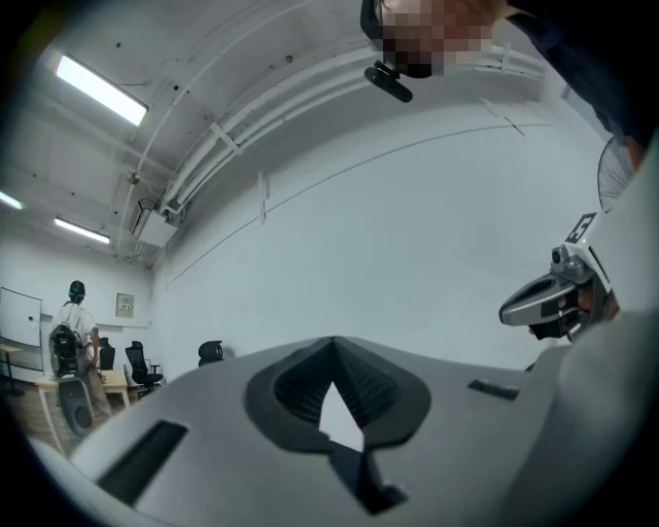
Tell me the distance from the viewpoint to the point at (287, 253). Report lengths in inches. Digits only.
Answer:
41
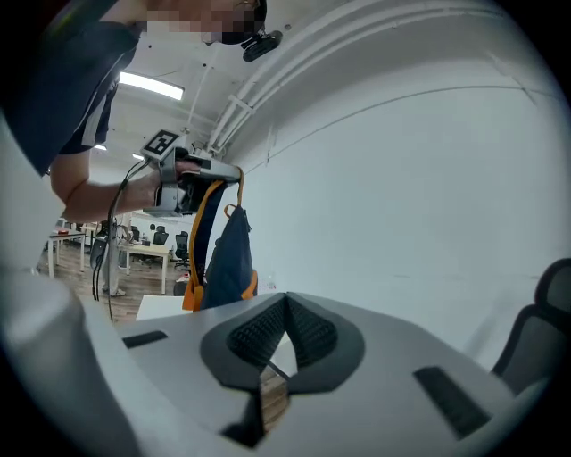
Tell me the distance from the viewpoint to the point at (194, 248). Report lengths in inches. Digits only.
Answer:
8
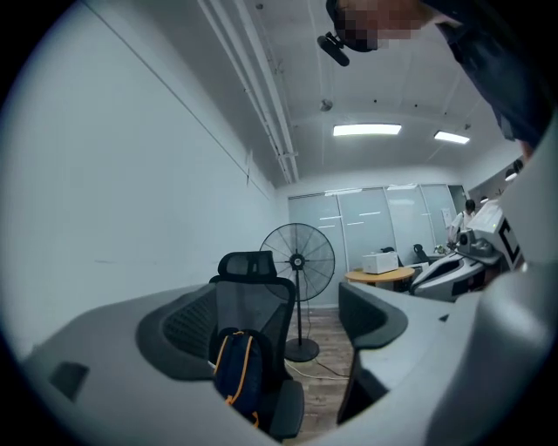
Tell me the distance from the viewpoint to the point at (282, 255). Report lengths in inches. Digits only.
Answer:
49
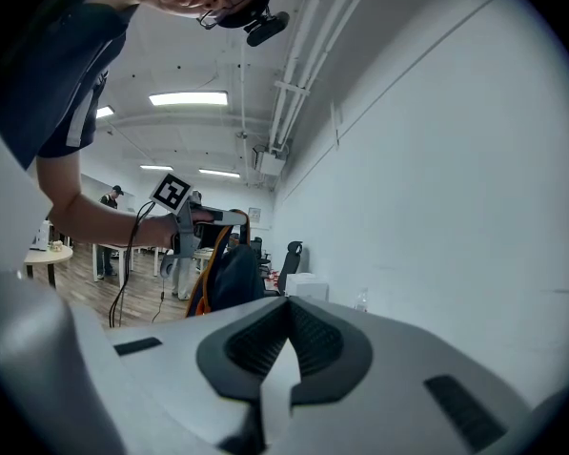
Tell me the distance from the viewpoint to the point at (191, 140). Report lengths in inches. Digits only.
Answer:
117
